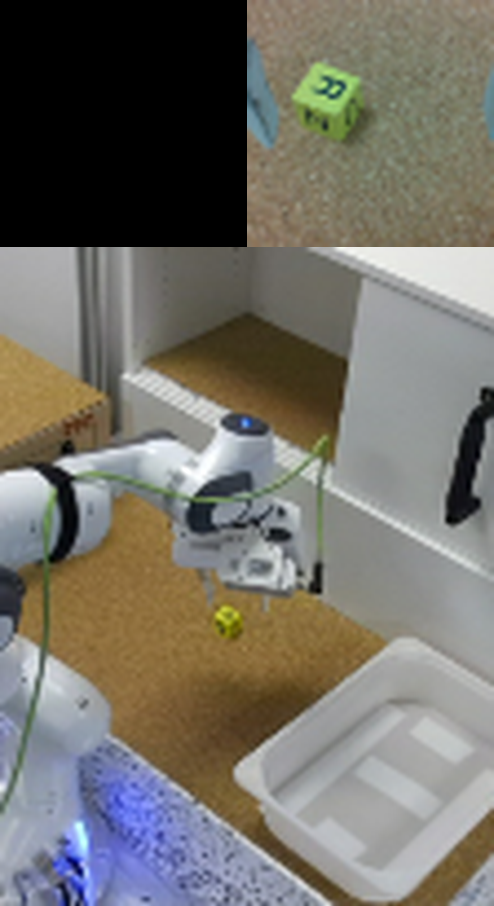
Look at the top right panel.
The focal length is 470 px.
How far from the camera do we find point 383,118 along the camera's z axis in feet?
1.131

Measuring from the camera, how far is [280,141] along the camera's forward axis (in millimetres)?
337

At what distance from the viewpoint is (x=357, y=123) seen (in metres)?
0.343

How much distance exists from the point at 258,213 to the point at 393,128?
108 millimetres

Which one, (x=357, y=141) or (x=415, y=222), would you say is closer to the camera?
(x=415, y=222)

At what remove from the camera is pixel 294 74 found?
36.8cm

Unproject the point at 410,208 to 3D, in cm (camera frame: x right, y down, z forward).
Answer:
(2.6, 5.6, 30.8)

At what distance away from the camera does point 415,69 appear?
1.205ft

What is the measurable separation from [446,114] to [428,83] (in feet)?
0.102

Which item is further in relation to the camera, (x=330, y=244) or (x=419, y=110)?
(x=419, y=110)

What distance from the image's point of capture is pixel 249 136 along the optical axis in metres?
0.341

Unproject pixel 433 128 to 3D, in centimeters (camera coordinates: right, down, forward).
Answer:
(4.5, 0.3, 33.9)

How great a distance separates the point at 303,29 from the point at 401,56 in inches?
3.37

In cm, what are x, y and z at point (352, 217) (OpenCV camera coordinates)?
(-1.1, 6.1, 30.6)

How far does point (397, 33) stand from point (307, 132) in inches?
4.50

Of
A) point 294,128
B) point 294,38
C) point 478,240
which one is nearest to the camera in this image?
point 478,240

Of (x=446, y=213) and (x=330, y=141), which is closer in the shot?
(x=446, y=213)

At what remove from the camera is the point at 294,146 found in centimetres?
33.6

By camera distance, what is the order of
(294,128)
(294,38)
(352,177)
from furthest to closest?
(294,38), (294,128), (352,177)

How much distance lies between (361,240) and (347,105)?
0.087 m

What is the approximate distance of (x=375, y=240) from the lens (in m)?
0.298

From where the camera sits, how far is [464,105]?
34.9cm

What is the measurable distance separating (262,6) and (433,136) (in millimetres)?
188
